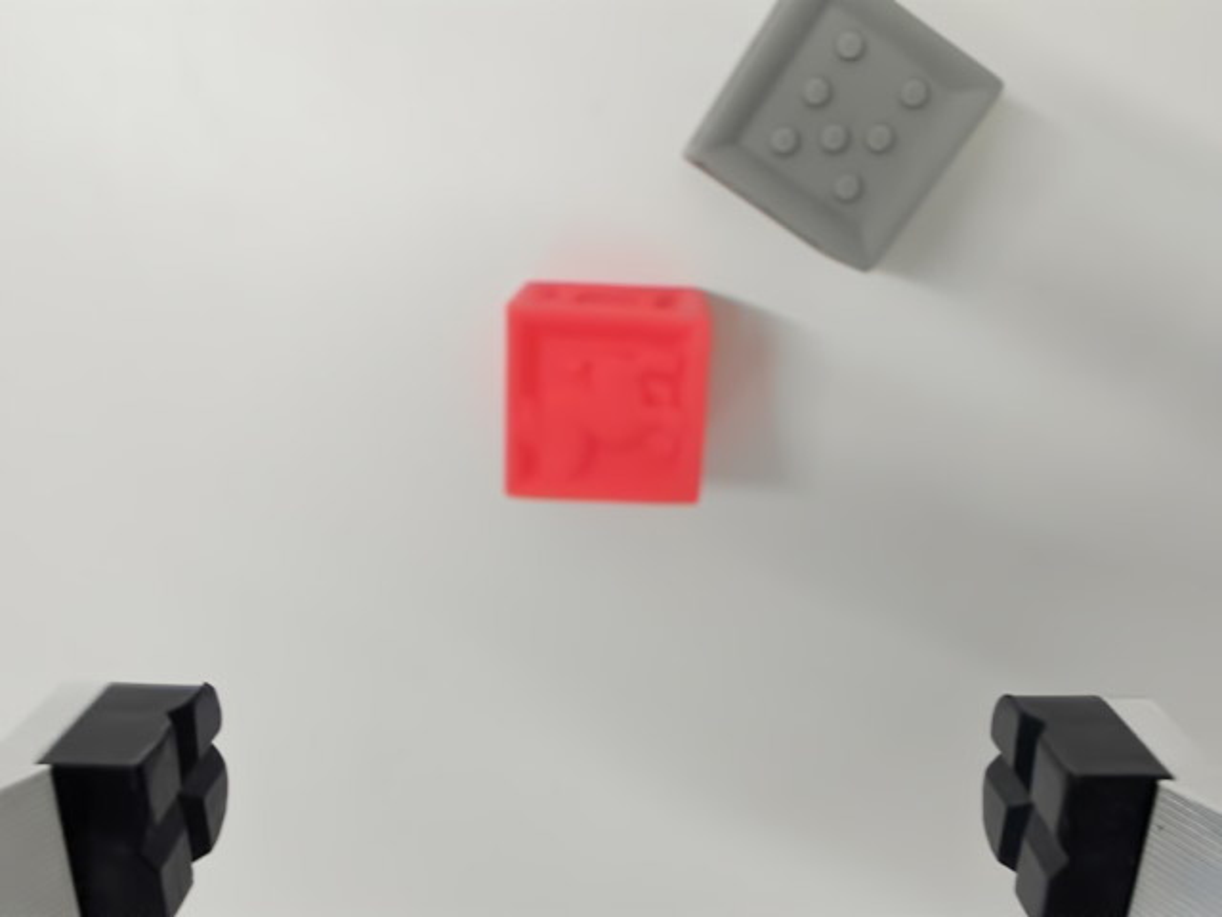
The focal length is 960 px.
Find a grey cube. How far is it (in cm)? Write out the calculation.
Location: (850, 104)
Edge pixels: (748, 51), (935, 180)
Apparent span = sqrt((935 - 748)^2 + (180 - 51)^2) = 227 px
Real span ≈ 5.6 cm
Distance = focal length * real span / apparent span = 960 * 5.6 / 227 = 23.7 cm
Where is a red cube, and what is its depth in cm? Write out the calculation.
Location: (608, 362)
Edge pixels: (509, 389), (705, 397)
Apparent span = sqrt((705 - 509)^2 + (397 - 389)^2) = 196 px
Real span ≈ 5.2 cm
Distance = focal length * real span / apparent span = 960 * 5.2 / 196 = 25.5 cm
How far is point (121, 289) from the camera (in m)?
0.30
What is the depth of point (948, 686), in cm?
34.0
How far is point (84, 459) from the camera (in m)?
0.32
